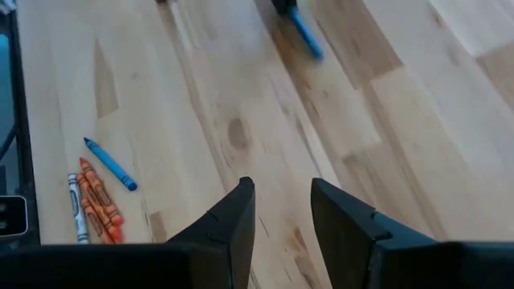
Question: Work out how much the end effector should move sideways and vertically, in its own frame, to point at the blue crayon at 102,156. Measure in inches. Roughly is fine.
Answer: 7 inches to the left and 2 inches down

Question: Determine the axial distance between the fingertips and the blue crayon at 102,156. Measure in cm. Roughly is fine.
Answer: 16 centimetres

